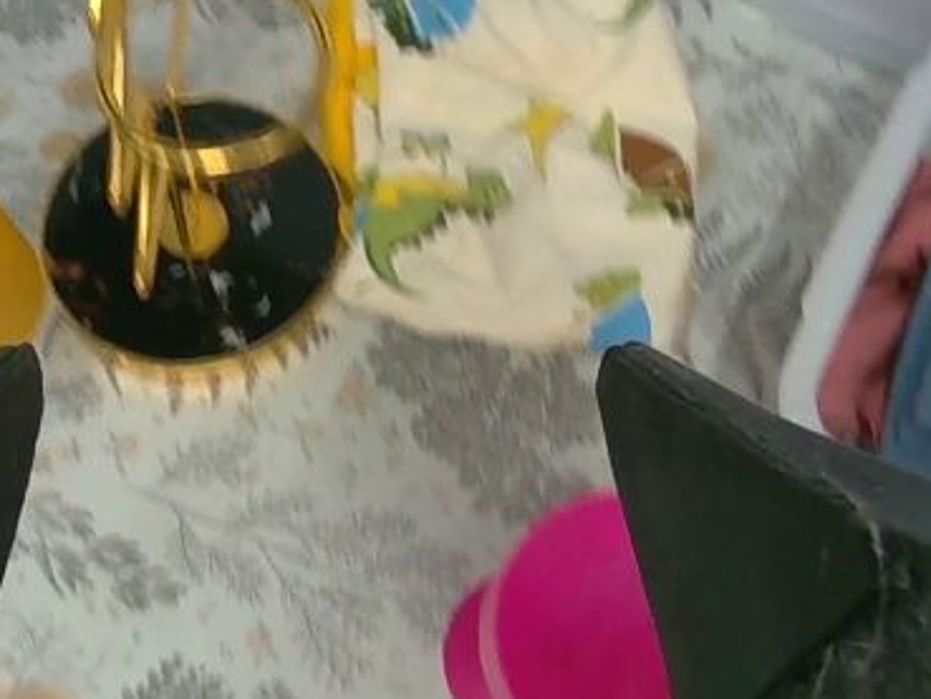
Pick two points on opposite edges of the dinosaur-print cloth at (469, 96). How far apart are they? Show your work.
Actual size ≈ 17.4 cm
Opposite edges: (350, 98), (688, 93)
Apparent size = √((688 − 350)² + (98 − 93)²) = 338 px
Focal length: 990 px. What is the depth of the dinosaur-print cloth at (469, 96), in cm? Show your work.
Distance = focal length × actual size ÷ apparent size = 990 × 17.4 ÷ 338 = 51.0 cm
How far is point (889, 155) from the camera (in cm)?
42.2
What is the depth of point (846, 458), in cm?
9.7
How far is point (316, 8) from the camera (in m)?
0.543
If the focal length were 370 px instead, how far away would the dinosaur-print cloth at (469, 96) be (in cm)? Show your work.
Distance = focal length × actual size ÷ apparent size = 370 × 17.4 ÷ 338 = 19.0 cm
